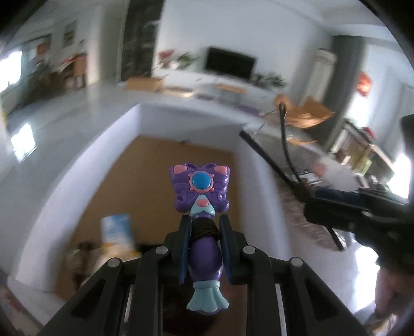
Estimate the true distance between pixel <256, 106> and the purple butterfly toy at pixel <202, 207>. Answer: roughly 2976 mm
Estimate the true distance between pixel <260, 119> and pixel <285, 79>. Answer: roughly 1175 mm
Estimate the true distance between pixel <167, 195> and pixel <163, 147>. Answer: roughly 166 mm
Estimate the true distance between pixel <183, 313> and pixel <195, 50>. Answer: roughly 3280 mm
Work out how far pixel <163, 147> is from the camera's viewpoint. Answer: About 419 mm from the camera.
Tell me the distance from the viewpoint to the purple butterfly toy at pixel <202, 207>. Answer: Approximately 121 mm.
